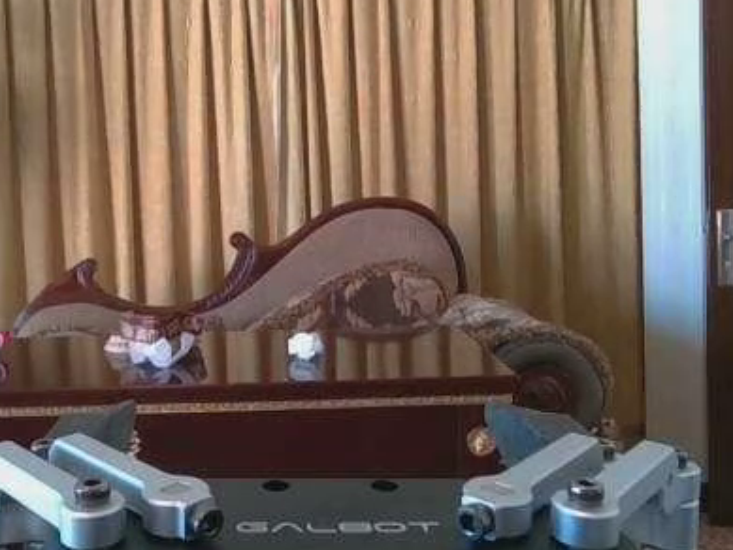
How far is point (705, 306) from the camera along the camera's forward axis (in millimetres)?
2485

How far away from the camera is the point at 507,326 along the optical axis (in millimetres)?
1969

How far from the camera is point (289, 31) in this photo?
3124mm

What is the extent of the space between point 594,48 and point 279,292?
1806 mm

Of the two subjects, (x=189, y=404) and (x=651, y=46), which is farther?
(x=651, y=46)

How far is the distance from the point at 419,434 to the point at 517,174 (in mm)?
2379

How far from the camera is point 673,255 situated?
2726 millimetres

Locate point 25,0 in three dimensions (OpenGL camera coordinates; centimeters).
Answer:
(-147.9, 119.5, -300.4)

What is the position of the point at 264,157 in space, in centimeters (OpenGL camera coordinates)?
(-44.4, 51.3, -316.8)

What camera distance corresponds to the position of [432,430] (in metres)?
1.11

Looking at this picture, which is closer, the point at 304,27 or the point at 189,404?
the point at 189,404

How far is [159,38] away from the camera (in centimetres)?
307.3

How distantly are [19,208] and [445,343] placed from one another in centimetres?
245.6

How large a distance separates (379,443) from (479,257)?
7.507ft

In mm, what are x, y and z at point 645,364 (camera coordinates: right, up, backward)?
(1099, -354, -3099)

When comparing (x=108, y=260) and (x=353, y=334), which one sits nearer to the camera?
(x=353, y=334)

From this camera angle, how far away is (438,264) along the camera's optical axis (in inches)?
105.51

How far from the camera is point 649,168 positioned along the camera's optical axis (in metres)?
2.88

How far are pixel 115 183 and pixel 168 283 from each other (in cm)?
49.5

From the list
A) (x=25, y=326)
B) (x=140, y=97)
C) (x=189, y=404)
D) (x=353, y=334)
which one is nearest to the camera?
(x=189, y=404)

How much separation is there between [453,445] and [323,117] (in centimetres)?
233.2

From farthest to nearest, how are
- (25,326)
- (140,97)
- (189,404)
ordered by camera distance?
(140,97)
(25,326)
(189,404)

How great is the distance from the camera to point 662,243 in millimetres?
2805
